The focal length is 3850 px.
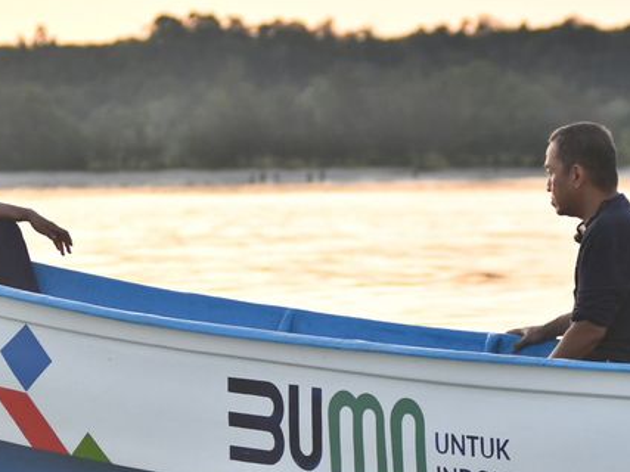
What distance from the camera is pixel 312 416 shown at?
577 inches

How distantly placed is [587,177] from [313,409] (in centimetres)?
153

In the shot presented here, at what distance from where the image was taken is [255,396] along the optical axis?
14784mm

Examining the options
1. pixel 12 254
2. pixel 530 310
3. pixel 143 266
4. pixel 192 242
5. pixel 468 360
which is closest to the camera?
pixel 468 360

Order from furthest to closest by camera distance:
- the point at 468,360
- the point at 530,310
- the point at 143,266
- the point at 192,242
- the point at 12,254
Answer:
the point at 192,242
the point at 143,266
the point at 530,310
the point at 12,254
the point at 468,360

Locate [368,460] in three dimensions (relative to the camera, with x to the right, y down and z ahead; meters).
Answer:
(0.20, 0.86, 14.64)

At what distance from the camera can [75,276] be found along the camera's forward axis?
1821 centimetres

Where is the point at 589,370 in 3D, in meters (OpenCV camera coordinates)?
(0.98, 0.48, 13.67)

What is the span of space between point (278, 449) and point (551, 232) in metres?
62.0

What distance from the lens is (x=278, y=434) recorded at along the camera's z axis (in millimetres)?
14844

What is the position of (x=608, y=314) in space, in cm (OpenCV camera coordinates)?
(106, 29, 1388)

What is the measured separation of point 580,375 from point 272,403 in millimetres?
1517

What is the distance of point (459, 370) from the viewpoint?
14091 millimetres

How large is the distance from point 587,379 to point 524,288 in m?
29.2

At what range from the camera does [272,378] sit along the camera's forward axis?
14.7m

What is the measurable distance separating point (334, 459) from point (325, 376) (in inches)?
15.6

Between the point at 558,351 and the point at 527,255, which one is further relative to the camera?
the point at 527,255

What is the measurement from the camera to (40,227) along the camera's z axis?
57.3ft

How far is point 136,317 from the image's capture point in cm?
1484

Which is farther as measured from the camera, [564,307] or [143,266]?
[143,266]

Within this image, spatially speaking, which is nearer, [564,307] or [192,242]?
[564,307]

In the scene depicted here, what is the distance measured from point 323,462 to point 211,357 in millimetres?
590

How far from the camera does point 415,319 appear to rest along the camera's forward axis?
34578mm
